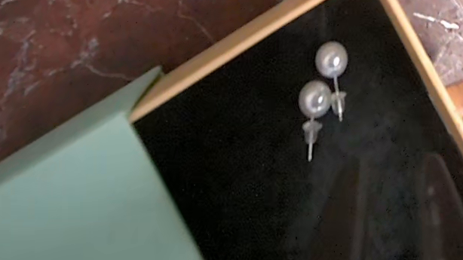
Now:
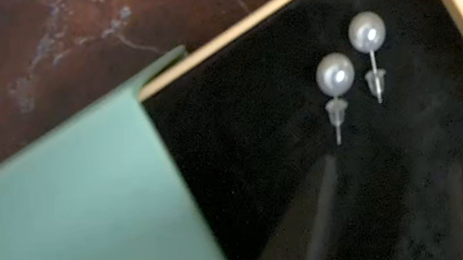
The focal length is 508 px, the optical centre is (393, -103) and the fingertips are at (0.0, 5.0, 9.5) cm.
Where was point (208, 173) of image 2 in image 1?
[187, 184]
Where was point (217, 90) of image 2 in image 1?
[194, 113]
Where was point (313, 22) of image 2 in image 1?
[282, 51]
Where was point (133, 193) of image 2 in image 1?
[120, 202]
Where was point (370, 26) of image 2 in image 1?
[334, 55]
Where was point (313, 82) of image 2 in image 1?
[291, 105]
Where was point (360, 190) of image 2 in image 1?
[323, 197]
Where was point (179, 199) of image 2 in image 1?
[163, 206]
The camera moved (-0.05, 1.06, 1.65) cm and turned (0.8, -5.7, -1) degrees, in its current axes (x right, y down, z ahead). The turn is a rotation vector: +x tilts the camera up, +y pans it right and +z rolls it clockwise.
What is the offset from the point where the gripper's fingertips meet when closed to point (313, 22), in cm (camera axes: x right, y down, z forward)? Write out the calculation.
In image 1: (282, 51)
Lens distortion: small, but non-square pixels can throw off triangulation
Depth by eye ≈ 10.8 cm
Right of the camera ≈ -1.7 cm
Down from the camera ≈ 2.5 cm
Offset = (right, down, depth) − fingertips = (-1.7, 2.5, 10.8) − (0.0, 5.0, 9.5) = (-1.7, -2.5, 1.3) cm
If I closed now, would that point be between the fingertips? no
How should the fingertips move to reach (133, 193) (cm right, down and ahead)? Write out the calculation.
In image 1: (120, 202)
Lens distortion: small
Corrected for the turn = (120, 202) rotated by (-0.8, 5.7, 1) degrees = (175, 193)
Parallax in x = 175 − 133 = 42 px
Pixels from centre = 175 − 393 = -218 px
Depth = (focal length × move right − pixels from centre × move ahead) / parallax = (508 × (-0.05) − (-218) × 1.65) / 42 = (-25.4 − (-359.7)) / 42 = 334.3 / 42 = 8.0 cm
Right of the camera ≈ -4.1 cm
Down from the camera ≈ 4.4 cm
Offset = (right, down, depth) − fingertips = (-4.1, 4.4, 8.0) − (0.0, 5.0, 9.5) = (-4.1, -0.6, -1.5) cm
If I closed now, would that point be between the fingertips? maybe
